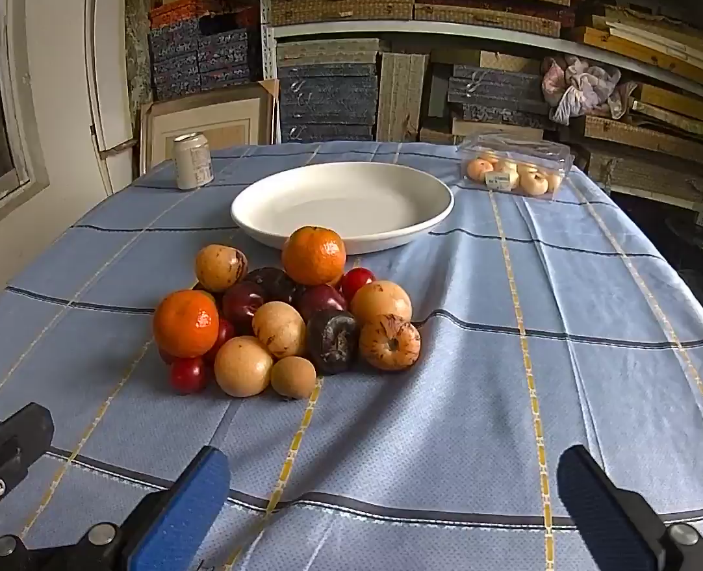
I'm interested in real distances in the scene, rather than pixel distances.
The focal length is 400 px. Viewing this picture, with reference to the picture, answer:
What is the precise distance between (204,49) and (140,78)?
0.335 meters

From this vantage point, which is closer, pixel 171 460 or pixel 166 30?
pixel 171 460

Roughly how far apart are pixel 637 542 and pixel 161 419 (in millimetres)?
270

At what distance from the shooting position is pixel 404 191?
0.520 metres

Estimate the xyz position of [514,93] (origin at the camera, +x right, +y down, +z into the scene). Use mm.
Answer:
(576, -737, 1276)

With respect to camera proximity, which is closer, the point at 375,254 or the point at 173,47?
the point at 375,254

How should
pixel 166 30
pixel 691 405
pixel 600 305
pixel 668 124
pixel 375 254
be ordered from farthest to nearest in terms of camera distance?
pixel 166 30 → pixel 668 124 → pixel 375 254 → pixel 600 305 → pixel 691 405

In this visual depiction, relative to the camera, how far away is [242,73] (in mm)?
1481

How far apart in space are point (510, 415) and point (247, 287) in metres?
0.212

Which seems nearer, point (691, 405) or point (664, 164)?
point (691, 405)

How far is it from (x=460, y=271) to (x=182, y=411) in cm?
27.0

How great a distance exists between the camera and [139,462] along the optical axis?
0.211 m

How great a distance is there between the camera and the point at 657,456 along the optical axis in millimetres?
186

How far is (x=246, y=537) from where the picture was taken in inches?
6.70

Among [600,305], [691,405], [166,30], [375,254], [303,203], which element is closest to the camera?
[691,405]

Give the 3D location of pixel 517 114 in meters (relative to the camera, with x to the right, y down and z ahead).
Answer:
(0.595, -0.659, 1.307)

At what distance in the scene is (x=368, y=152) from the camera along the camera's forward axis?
28.58 inches

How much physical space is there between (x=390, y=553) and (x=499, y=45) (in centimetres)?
164.5

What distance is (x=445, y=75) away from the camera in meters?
1.389

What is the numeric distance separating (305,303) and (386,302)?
0.059m

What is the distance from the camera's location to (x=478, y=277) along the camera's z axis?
1.207 feet

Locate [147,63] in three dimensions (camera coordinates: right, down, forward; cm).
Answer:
(-96.3, -106.1, 147.9)

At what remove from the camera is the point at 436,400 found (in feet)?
0.804
